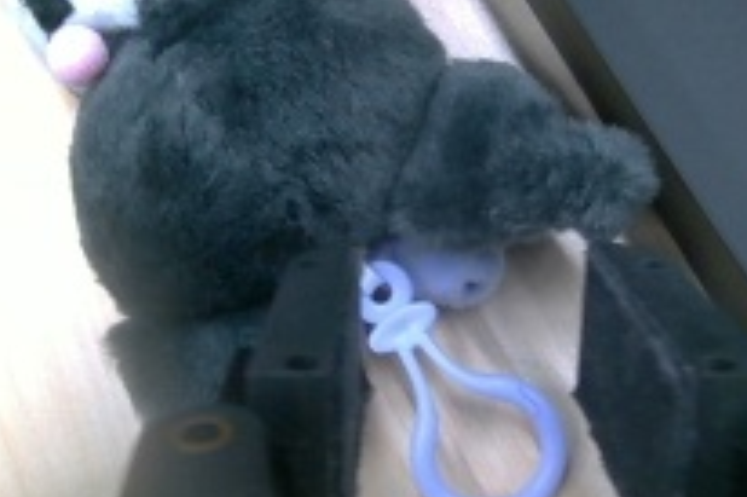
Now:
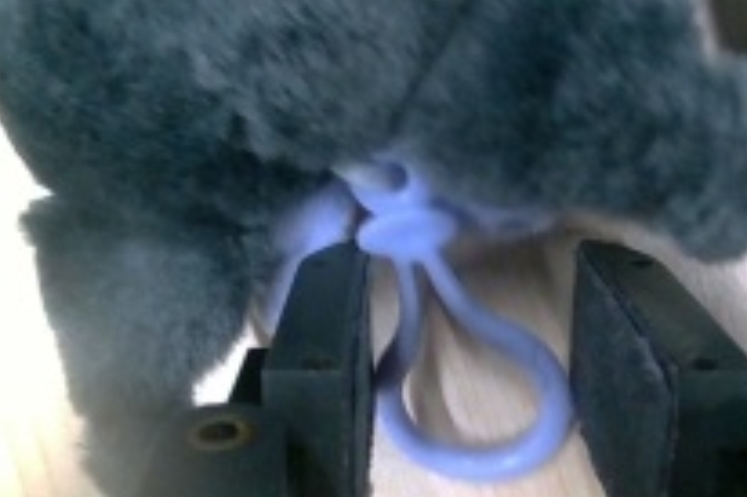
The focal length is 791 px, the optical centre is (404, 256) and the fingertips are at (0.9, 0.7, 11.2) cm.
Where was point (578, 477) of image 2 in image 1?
out of view
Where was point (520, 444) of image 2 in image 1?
[526, 491]
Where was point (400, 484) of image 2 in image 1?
out of view
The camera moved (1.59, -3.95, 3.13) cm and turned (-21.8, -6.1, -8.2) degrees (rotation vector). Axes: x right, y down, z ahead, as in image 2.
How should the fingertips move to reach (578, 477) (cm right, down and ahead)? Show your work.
Match in image 1: out of view, so can't triangulate
Estimated depth ≈ 11.7 cm
Right of the camera = (x - centre x) × depth / focal length = (578 - 404) × 11.7 / 791 = 2.6 cm
Down from the camera = (y - centre y) × depth / focal length = (477 - 256) × 11.7 / 791 = 3.3 cm
From the fingertips = (right, down, depth) - fingertips = (2.6, 3.3, 11.7) - (0.9, 0.7, 11.2) = (1.7, 2.6, 0.5) cm
Would the fingertips close on that exact spot? no
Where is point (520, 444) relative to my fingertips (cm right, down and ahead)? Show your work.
Match in image 1: (526, 491)
Lens distortion: small
Without the rotation = (526, 491) rotated by (21.8, 6.1, 8.2) degrees = (595, 206)
Parallax in y = 206 - 444 = -238 px
Pixels from centre = 206 - 256 = -50 px
Depth = (focal length × move down - pixels from centre × move ahead) / parallax = (791 × (-3.95) - (-50) × 3.13) / (-238) = (-3124.45 - (-156.5)) / (-238) = -2967.95 / (-238) = 12.5 cm
Right of the camera = (x - centre x) × depth / focal length = (520 - 404) × 12.5 / 791 = 1.8 cm
Down from the camera = (y - centre y) × depth / focal length = (444 - 256) × 12.5 / 791 = 3.0 cm
From the fingertips = (right, down, depth) - fingertips = (1.8, 3.0, 12.5) - (0.9, 0.7, 11.2) = (0.9, 2.3, 1.3) cm
Would the fingertips close on that exact spot? no
